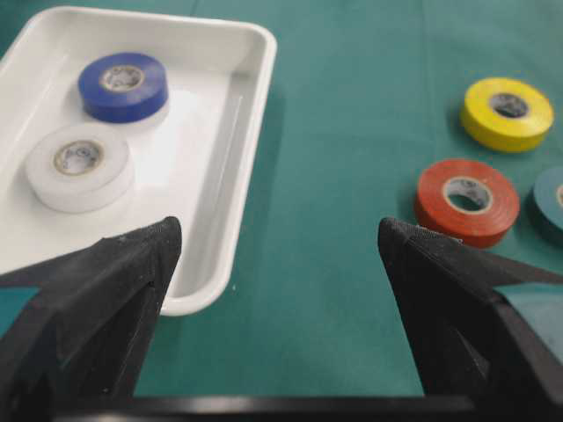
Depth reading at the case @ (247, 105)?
Approx. 0.468 metres.
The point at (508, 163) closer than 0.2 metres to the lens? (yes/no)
No.
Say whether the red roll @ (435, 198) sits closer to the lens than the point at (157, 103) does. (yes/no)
Yes.
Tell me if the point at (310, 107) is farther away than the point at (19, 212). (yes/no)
Yes.
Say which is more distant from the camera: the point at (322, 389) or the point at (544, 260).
The point at (544, 260).
